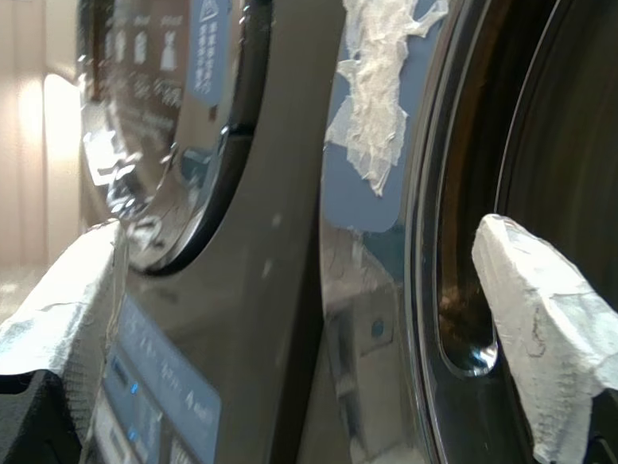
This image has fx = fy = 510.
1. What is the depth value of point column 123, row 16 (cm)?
The depth is 63.3 cm.
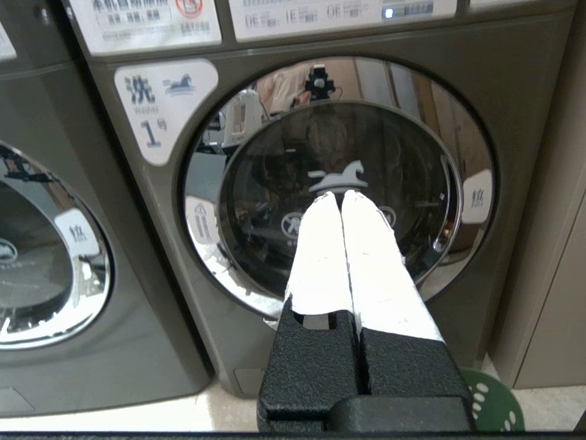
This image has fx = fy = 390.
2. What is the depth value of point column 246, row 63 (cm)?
The depth is 53.4 cm.
